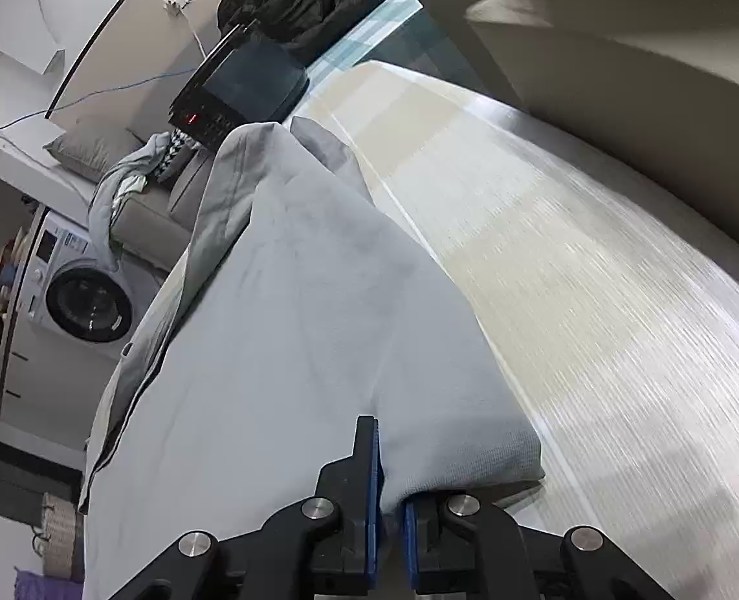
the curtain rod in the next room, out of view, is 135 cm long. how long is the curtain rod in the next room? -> 135 cm
I'd like to know which is nearer the camera: the washing machine at x=83, y=300 or the point at x=181, y=149. -> the point at x=181, y=149
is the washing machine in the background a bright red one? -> no, the washing machine is white with a dark round door.
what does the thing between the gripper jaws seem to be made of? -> soft woven fabric
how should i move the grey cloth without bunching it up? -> pinch it by an edge, lift it gently and keep it spread out as you move.
Depth comparison between the table at x=659, y=307 and the point at x=112, y=350: which is farther? -> the point at x=112, y=350
